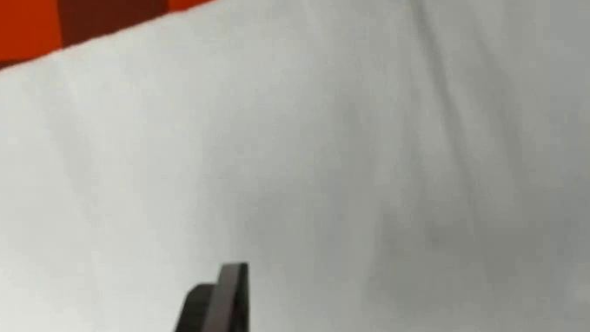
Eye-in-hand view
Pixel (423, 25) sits 212 millimeters from the camera.
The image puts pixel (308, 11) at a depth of 218 millimeters.
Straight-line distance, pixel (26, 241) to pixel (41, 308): 29 millimeters.
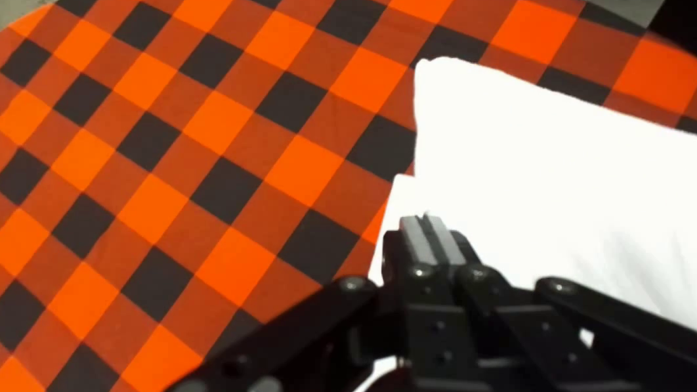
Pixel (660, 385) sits 105 millimeters from the camera.
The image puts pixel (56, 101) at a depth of 407 millimeters.
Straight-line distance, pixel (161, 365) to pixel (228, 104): 195 millimeters.
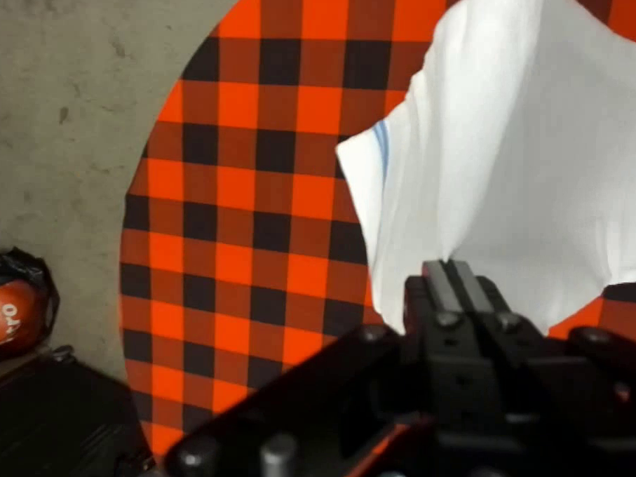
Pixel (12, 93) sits 1599 millimeters from the camera.
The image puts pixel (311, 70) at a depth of 469 millimeters.
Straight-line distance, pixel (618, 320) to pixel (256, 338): 352 millimeters.
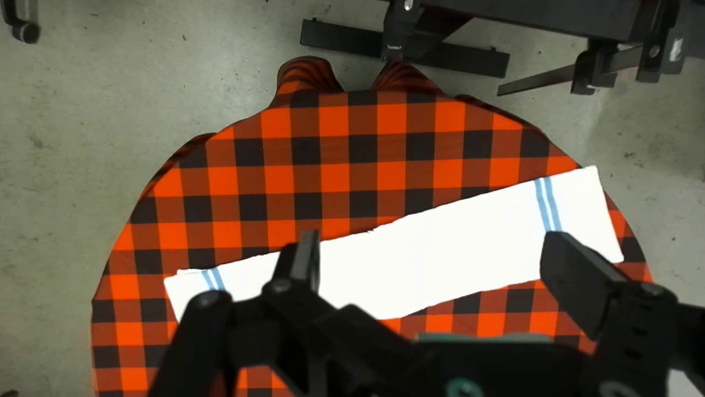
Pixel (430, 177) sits 590 millimeters from the camera.
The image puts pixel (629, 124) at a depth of 1335 millimeters.
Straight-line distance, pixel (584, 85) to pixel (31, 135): 1646 millimeters.
